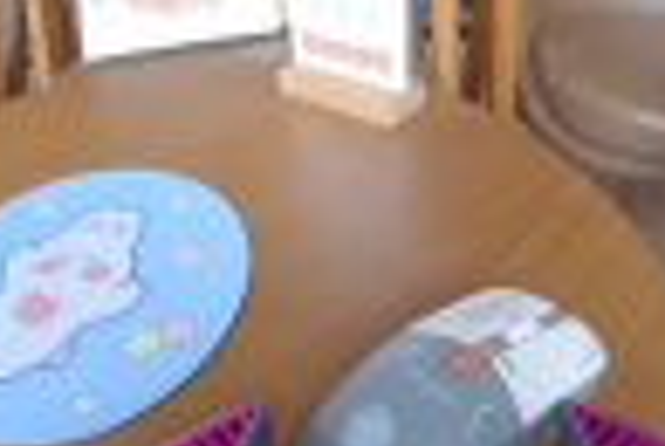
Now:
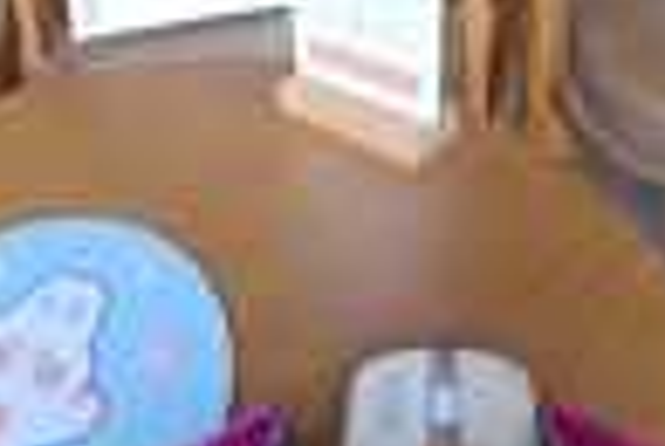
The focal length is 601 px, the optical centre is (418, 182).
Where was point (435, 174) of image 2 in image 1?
[407, 132]
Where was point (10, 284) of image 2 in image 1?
[57, 217]
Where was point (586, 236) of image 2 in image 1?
[528, 169]
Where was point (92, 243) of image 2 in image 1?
[129, 186]
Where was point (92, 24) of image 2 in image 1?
[102, 45]
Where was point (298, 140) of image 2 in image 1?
[295, 113]
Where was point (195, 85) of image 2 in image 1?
[207, 79]
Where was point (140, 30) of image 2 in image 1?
[144, 53]
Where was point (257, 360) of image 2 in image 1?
[268, 252]
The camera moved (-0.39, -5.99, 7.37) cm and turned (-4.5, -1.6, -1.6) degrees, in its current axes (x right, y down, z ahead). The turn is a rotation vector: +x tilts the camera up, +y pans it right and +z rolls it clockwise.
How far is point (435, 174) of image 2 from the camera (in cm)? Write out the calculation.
In image 1: (407, 132)
Lens distortion: small
Corrected for the turn = (407, 132) rotated by (4.5, 1.6, 1.6) degrees = (426, 84)
Parallax in y = 84 - 174 = -90 px
Pixels from centre = 84 - 182 = -98 px
Depth = (focal length × move down - pixels from centre × move ahead) / parallax = (601 × (-5.99) - (-98) × 7.37) / (-90) = (-3599.99 - (-722.26)) / (-90) = -2877.73 / (-90) = 32.0 cm
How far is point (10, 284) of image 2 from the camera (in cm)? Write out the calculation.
In image 1: (57, 217)
Lens distortion: too large to triangulate
Depth by eye ≈ 24.1 cm
